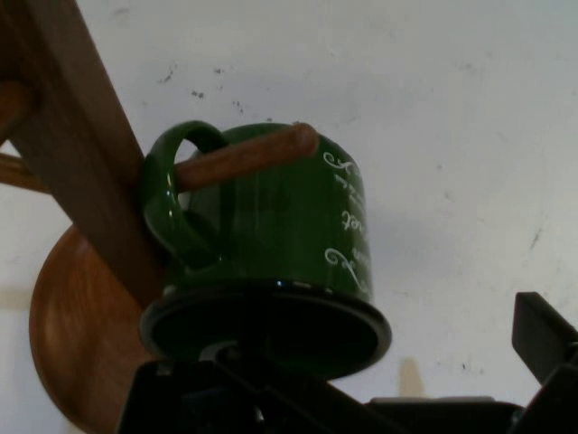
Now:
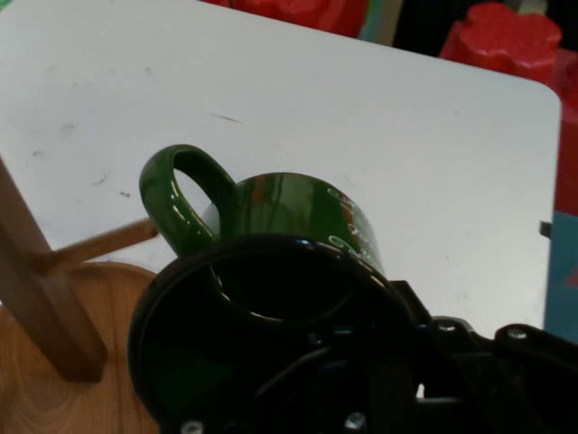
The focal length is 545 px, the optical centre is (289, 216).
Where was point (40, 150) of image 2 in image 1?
hidden
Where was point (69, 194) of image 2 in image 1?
[131, 96]
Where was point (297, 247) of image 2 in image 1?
moved
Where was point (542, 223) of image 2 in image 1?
out of view
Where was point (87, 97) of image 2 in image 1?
out of view
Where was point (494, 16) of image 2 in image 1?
out of view
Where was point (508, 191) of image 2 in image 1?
out of view
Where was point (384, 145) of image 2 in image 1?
[514, 25]
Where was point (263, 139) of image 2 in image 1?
[359, 22]
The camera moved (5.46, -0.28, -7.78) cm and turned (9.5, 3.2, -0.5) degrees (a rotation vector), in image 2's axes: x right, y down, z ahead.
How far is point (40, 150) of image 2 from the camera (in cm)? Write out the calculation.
Match in image 1: hidden, so can't triangulate
Estimated depth ≈ 49.0 cm
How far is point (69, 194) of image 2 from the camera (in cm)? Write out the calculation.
Match in image 1: (131, 96)
Lens distortion: small
With the camera's turn undone = (131, 96) rotated by (-9.5, -3.2, 0.5) degrees = (102, 185)
Parallax in x = 102 - 69 = 33 px
Pixels from centre = 102 - 289 = -187 px
Depth = (focal length × move right - pixels from centre × move ahead) / parallax = (545 × 5.46 - (-187) × (-7.78)) / 33 = (2975.7 - 1454.86) / 33 = 1520.84 / 33 = 46.1 cm
